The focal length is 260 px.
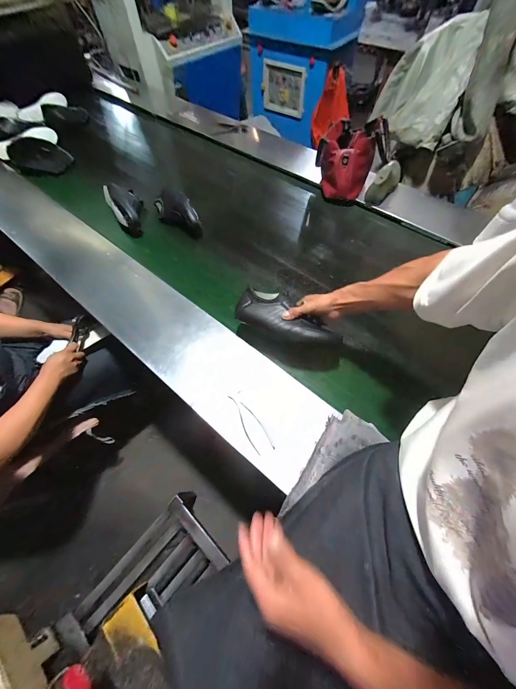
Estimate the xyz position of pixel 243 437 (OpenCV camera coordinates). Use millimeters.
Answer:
(-32, 213, 591)

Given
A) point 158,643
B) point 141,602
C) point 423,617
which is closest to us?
point 423,617

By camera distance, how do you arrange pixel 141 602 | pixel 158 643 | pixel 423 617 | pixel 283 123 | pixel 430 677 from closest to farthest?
pixel 430 677
pixel 423 617
pixel 158 643
pixel 141 602
pixel 283 123

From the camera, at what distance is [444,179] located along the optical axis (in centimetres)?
115.6

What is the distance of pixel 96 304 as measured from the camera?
781 mm

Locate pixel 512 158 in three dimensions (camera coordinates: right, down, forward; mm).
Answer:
(1010, -736, 1023)

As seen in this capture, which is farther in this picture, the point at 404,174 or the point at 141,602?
the point at 404,174

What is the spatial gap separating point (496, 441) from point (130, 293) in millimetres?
869

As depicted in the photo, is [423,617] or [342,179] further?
[342,179]

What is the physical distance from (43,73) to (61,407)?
1799 millimetres

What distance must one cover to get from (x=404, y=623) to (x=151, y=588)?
81.4 cm

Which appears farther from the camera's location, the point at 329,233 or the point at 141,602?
the point at 329,233

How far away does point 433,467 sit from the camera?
302 millimetres

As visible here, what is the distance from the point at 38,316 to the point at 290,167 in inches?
71.74

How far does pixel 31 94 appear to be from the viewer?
1366 mm

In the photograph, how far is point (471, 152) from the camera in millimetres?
1058

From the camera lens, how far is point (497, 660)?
0.871 ft

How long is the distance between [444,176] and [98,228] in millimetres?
1469

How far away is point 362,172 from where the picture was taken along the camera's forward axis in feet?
3.235

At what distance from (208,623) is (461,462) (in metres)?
0.922

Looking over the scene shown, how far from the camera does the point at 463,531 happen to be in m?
0.285

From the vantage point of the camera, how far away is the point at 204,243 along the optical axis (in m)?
0.896

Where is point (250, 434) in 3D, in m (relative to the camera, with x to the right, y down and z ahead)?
(-0.017, 0.209, 0.596)
